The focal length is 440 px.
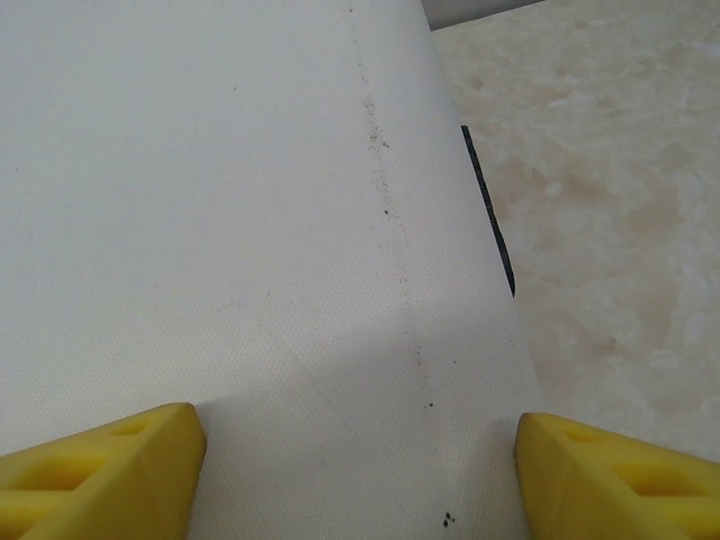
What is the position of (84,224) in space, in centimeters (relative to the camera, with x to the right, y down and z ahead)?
(-6.5, -1.2, 10.6)

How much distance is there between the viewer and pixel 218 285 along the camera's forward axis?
3.89 inches

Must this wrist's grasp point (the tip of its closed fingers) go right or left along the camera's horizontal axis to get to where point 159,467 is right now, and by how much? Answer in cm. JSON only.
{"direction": "left", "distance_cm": 3.4}

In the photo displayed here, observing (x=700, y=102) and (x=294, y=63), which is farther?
(x=700, y=102)

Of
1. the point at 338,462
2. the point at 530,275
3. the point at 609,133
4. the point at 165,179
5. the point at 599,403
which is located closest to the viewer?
the point at 338,462

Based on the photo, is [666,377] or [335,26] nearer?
[335,26]

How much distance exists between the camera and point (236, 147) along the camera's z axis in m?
0.112

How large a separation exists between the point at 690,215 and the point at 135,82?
38.6 cm

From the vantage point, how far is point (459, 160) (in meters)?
0.112

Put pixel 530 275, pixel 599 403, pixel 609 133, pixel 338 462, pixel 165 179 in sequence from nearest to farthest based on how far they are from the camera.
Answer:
pixel 338 462, pixel 165 179, pixel 599 403, pixel 530 275, pixel 609 133

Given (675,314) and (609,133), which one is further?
(609,133)

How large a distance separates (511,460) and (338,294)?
0.048m

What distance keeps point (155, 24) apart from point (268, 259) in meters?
0.087

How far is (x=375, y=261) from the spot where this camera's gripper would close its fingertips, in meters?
0.038

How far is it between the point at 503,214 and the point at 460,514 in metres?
0.299

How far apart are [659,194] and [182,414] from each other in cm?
39.0

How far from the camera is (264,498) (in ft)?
0.277

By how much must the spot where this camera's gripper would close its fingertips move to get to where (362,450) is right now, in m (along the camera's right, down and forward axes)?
(0.001, 0.000, -0.008)

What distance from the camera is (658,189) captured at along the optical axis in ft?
1.143

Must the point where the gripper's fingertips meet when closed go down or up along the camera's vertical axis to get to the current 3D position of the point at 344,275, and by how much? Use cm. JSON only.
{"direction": "up", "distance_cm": 3.4}

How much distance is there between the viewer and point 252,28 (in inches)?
4.97

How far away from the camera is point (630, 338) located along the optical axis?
302 millimetres

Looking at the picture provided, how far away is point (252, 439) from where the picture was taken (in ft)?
0.288

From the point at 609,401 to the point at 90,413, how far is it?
300 mm

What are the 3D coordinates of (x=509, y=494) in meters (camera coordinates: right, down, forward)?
(0.030, 0.043, 0.085)

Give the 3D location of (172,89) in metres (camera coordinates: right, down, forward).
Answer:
(-0.049, -0.050, 0.120)

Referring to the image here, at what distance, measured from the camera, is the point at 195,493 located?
3.38 inches
